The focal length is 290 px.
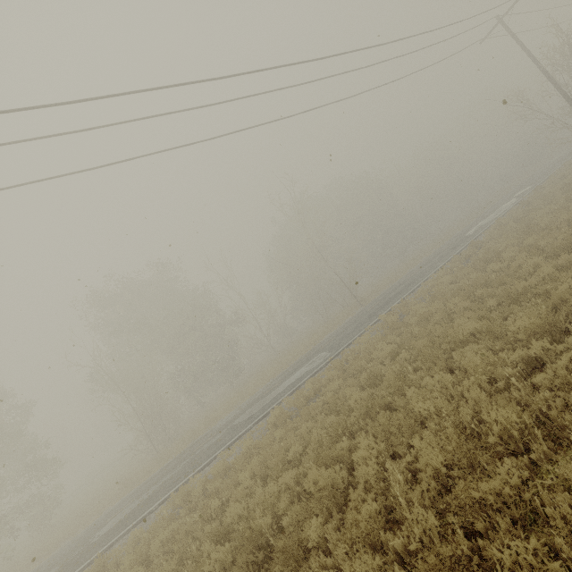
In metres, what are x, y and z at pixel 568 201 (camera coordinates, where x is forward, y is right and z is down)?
(13.92, 13.77, -4.11)

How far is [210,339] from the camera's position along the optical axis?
107 feet

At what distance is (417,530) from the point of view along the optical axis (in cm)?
377

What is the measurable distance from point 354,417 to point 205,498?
6218mm

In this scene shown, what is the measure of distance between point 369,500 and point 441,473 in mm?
1239

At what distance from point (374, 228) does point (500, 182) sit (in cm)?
2511

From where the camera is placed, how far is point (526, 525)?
3.51 metres

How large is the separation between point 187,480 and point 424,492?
12240 mm

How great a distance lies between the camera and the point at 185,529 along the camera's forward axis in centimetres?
797

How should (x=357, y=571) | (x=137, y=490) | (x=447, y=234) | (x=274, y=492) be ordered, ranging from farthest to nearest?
1. (x=447, y=234)
2. (x=137, y=490)
3. (x=274, y=492)
4. (x=357, y=571)

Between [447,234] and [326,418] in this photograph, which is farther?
[447,234]

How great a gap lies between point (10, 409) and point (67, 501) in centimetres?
2074

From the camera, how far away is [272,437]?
1074cm

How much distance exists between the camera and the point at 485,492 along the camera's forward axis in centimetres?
367

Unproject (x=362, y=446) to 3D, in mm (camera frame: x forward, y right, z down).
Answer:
(6008, 1605, 3370)

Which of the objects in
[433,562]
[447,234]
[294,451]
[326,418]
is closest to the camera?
[433,562]

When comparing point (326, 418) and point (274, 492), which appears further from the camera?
point (326, 418)

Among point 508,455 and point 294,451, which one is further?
point 294,451

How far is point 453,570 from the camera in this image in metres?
3.22
